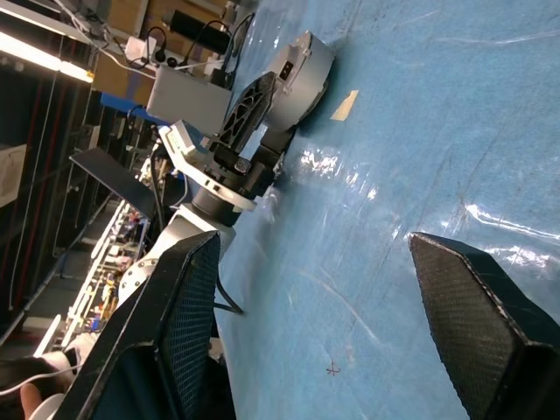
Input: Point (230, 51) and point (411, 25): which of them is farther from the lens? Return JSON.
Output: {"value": "point (230, 51)"}
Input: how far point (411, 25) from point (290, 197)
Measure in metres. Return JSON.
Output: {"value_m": 0.156}
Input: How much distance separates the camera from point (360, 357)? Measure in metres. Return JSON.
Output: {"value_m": 0.168}
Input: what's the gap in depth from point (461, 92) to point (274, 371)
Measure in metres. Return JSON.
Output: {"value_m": 0.092}
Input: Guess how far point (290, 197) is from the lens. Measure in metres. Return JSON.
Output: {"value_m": 0.303}
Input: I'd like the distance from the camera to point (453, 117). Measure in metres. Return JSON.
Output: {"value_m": 0.155}
